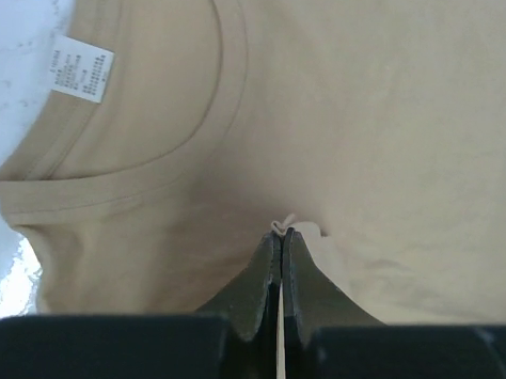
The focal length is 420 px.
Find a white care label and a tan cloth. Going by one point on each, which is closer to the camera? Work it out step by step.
White care label: at (80, 65), depth ≈ 24.7 cm
Tan cloth: at (410, 92), depth ≈ 33.7 cm
Depths: 24.7 < 33.7
Closer to the camera: white care label
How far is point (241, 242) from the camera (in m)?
0.288
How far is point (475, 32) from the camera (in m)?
0.361
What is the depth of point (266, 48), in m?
0.290
